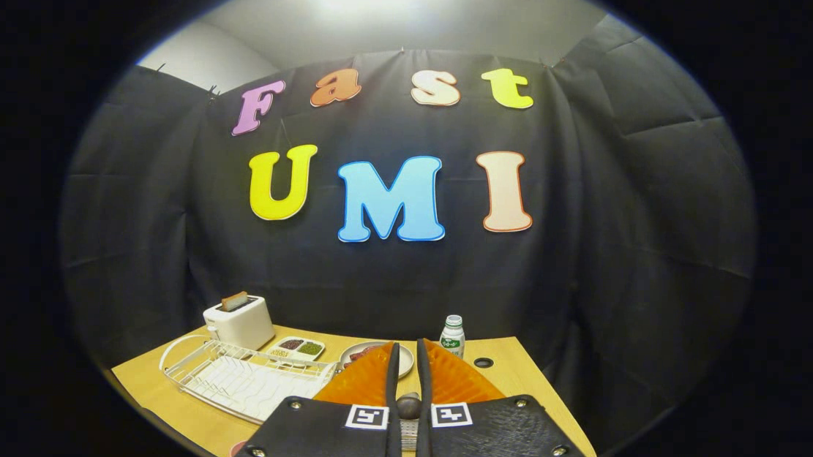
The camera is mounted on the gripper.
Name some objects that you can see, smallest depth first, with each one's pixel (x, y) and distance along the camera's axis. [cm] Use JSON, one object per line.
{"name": "white bottle", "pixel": [452, 338], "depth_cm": 46.5}
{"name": "bread slice", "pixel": [228, 303], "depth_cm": 51.4}
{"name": "white toaster", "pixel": [249, 325], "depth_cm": 53.3}
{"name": "divided food tray", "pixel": [293, 348], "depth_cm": 57.8}
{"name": "yellow letter", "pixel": [504, 84], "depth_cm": 65.3}
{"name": "orange letter", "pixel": [432, 88], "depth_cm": 67.7}
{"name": "orange letter", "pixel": [507, 213], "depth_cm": 68.4}
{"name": "orange letter", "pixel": [341, 85], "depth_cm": 69.3}
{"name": "purple letter", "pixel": [257, 101], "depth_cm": 69.9}
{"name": "blue letter", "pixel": [413, 190], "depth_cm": 70.2}
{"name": "yellow letter", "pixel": [261, 202], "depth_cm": 72.9}

